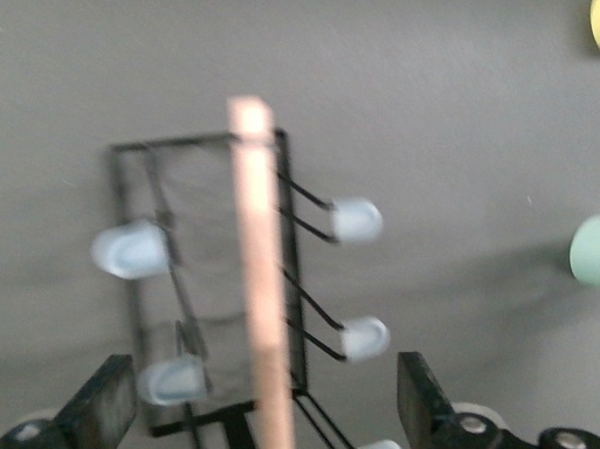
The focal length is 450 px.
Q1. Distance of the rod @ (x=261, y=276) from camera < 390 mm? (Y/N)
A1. Y

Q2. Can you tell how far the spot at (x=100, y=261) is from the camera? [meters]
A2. The spot at (x=100, y=261) sits about 0.334 m away.

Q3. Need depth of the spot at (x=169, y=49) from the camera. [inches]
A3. Looks like 12.9 in.

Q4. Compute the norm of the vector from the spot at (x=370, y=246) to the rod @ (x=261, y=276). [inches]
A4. Roughly 7.6 in in a straight line.

